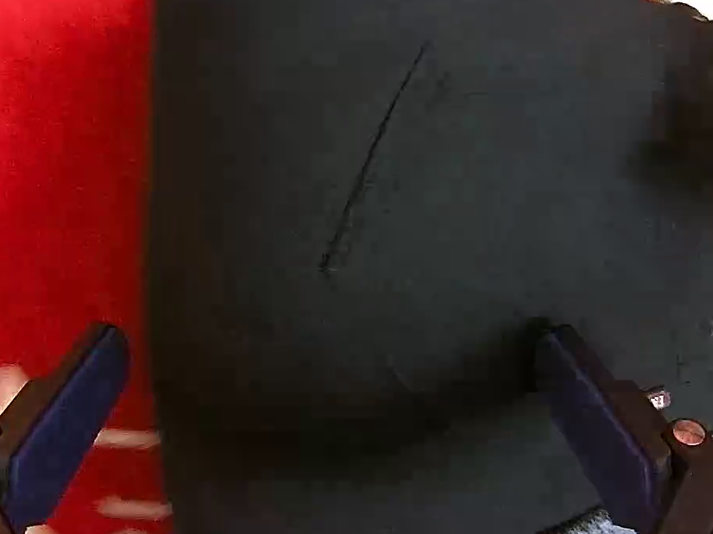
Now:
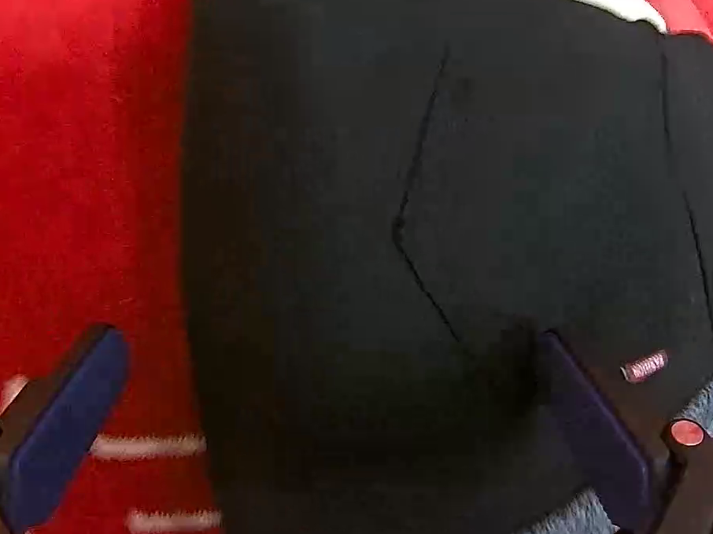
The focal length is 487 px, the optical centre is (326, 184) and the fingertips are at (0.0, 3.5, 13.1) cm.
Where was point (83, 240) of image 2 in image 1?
[88, 237]
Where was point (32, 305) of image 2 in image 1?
[41, 300]
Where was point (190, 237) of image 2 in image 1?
[156, 245]
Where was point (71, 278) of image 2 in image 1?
[77, 274]
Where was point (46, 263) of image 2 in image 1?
[53, 259]
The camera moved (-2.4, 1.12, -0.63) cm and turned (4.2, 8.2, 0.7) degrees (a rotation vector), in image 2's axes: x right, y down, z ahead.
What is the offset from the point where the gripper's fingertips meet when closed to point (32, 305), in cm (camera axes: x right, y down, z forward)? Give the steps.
Same point in image 1: (41, 300)
Lens distortion: too large to triangulate
Estimated depth ≈ 12.2 cm
Right of the camera ≈ -8.7 cm
Down from the camera ≈ 3.6 cm
Offset = (right, down, depth) - fingertips = (-8.7, 3.6, 12.2) - (0.0, 3.5, 13.1) = (-8.7, 0.1, -0.9) cm
Between the fingers? no
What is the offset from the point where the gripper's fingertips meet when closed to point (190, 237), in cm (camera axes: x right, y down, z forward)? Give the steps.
Same point in image 1: (156, 245)
Lens distortion: small
With the camera's turn undone = (156, 245) rotated by (-4.2, -8.2, -0.7) degrees = (71, 290)
Disparity in x = 71 - 190 = -119 px
Pixels from centre = 71 - 326 = -255 px
Depth = (focal length · move right - pixels from centre · move ahead) / disparity = (487 · (-2.4) - (-255) · (-0.63)) / (-119) = (-1168.8 - 160.65) / (-119) = -1329.45 / (-119) = 11.2 cm
Right of the camera = (x - centre x) · depth / focal length = (190 - 326) · 11.2 / 487 = -3.1 cm
Down from the camera = (y - centre y) · depth / focal length = (237 - 184) · 11.2 / 487 = 1.2 cm
Offset = (right, down, depth) - fingertips = (-3.1, 1.2, 11.2) - (0.0, 3.5, 13.1) = (-3.1, -2.3, -1.9) cm
Between the fingers? no
